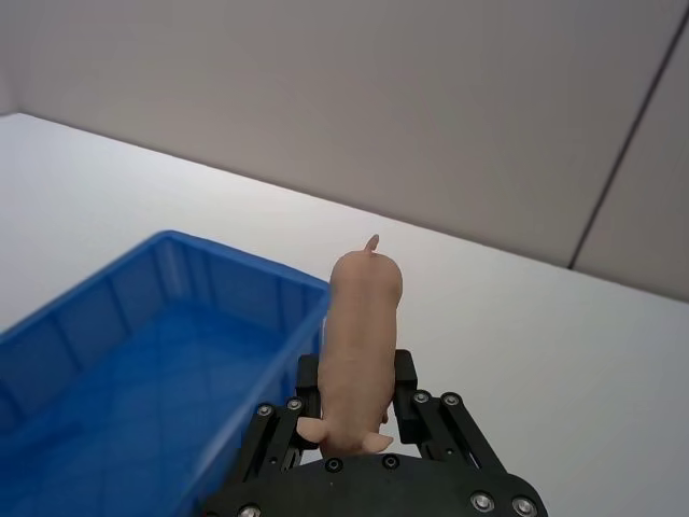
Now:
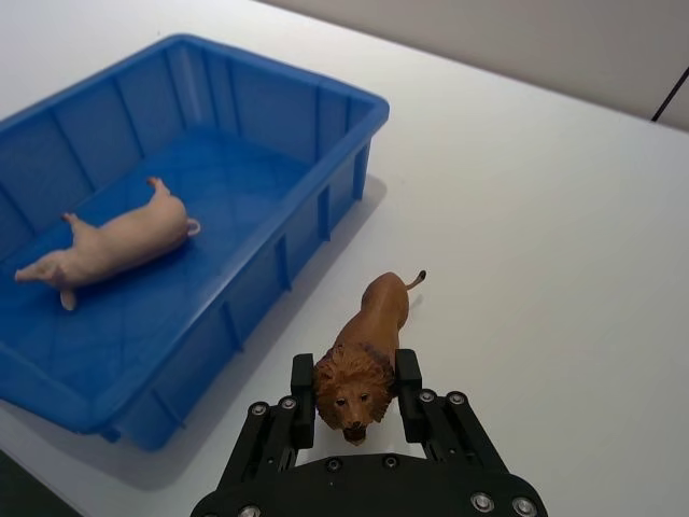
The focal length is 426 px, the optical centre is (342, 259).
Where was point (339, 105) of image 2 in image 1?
[297, 291]
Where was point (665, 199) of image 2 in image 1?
[583, 345]
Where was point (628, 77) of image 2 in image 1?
[542, 234]
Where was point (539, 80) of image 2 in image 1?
[473, 235]
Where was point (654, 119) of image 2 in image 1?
[570, 266]
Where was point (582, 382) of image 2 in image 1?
out of view
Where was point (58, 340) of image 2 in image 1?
out of view
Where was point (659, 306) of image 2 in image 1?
[583, 454]
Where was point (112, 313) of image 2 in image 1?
[92, 499]
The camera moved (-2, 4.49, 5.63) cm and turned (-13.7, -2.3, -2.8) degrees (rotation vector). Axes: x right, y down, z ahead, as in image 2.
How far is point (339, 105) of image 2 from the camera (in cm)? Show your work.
In image 1: (297, 291)
Lens distortion: small
Without the rotation = (297, 291) rotated by (13.7, 2.3, 2.8) degrees = (315, 187)
Parallax in y = 187 - 105 = 82 px
Pixels from centre = 187 - 259 = -72 px
Depth = (focal length * move down - pixels from centre * move ahead) / parallax = (426 * 4.49 - (-72) * 5.63) / 82 = (1912.74 - (-405.36)) / 82 = 2318.1 / 82 = 28.3 cm
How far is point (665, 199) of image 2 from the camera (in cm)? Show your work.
In image 1: (583, 345)
Lens distortion: small
Without the rotation = (583, 345) rotated by (13.7, 2.3, 2.8) degrees = (598, 255)
Parallax in x = 598 - 665 = -67 px
Pixels from centre = 598 - 342 = 256 px
Depth = (focal length * move right - pixels from centre * move ahead) / parallax = (426 * (-2) - 256 * 5.63) / (-67) = (-852 - 1441.28) / (-67) = -2293.28 / (-67) = 34.2 cm
